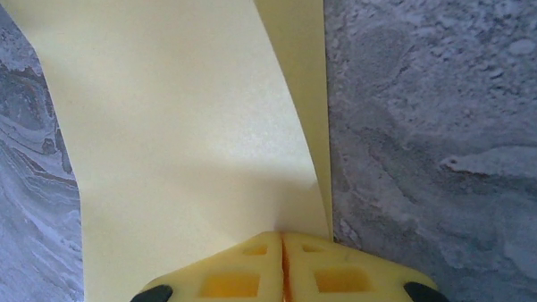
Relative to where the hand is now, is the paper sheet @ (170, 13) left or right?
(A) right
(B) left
B
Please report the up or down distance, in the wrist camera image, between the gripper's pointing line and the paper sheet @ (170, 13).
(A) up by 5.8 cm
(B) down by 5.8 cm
A
